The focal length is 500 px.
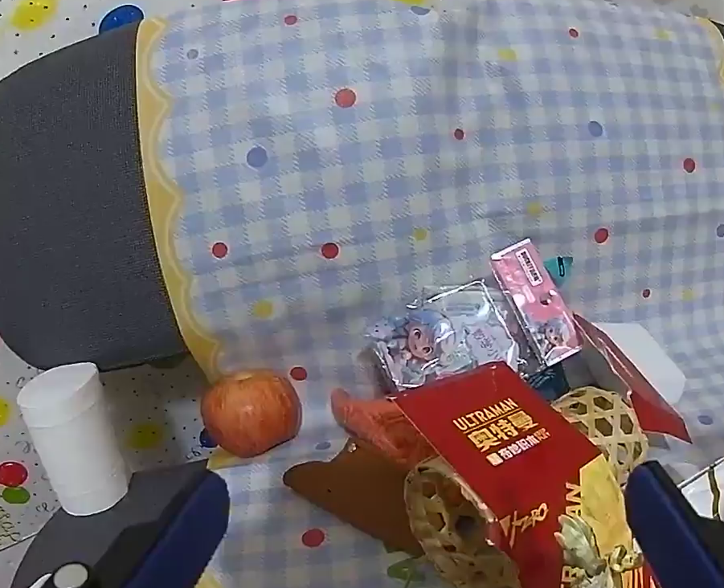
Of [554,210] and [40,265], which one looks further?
[554,210]

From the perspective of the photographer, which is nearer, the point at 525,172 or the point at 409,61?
the point at 409,61

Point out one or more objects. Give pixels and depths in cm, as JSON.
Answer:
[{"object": "cloth-covered chair", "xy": [51, 244], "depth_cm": 33.9}]

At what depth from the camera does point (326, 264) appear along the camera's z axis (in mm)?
377

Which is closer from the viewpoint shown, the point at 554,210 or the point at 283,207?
the point at 283,207

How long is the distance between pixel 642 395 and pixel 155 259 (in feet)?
1.250

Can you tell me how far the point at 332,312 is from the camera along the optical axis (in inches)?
15.62

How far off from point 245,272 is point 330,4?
222 millimetres

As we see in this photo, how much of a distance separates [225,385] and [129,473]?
12.2cm

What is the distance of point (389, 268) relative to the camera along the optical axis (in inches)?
15.20

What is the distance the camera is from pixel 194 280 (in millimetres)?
367

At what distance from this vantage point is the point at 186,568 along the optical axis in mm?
84

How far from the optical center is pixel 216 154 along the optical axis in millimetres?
349

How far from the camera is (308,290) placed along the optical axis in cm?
38.5

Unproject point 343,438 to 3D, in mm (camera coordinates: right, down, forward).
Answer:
(-16, 117, 390)

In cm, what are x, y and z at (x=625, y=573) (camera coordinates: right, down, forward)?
(12.3, 13.3, 18.5)

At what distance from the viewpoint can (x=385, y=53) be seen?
348 millimetres

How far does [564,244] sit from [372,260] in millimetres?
176
